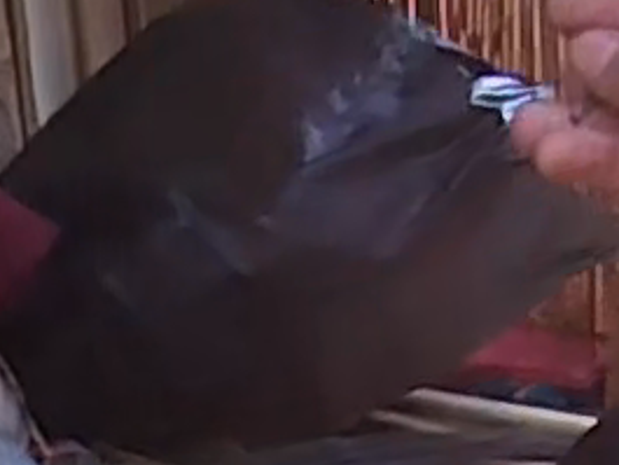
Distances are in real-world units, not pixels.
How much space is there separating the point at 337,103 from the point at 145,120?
0.104 m

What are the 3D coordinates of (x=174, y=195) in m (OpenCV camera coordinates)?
(-0.061, -0.017, 0.636)

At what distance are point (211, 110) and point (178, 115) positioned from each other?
18 millimetres

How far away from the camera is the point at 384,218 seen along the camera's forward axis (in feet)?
2.101

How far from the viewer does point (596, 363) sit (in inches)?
103.09

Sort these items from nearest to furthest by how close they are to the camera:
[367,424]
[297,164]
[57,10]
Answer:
[297,164]
[367,424]
[57,10]

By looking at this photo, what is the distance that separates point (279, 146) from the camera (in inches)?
25.04

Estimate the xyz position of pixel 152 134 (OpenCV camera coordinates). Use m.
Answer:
(-0.076, -0.047, 0.682)

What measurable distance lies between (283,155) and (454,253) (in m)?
0.106

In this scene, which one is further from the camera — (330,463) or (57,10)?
(57,10)

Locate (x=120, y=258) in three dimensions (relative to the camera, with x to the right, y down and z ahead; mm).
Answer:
(-85, 11, 635)

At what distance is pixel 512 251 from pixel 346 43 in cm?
13.0

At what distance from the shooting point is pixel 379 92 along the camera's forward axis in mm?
658

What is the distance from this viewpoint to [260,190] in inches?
24.30

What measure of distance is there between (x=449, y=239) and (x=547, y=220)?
5.0cm

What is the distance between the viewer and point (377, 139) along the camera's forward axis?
631 mm

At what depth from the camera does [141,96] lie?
716mm

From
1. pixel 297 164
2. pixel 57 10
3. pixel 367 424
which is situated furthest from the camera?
pixel 57 10

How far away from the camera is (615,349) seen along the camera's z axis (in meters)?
2.593

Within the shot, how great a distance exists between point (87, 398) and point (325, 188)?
19.0 cm

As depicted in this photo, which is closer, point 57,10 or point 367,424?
point 367,424

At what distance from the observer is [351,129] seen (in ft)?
2.089
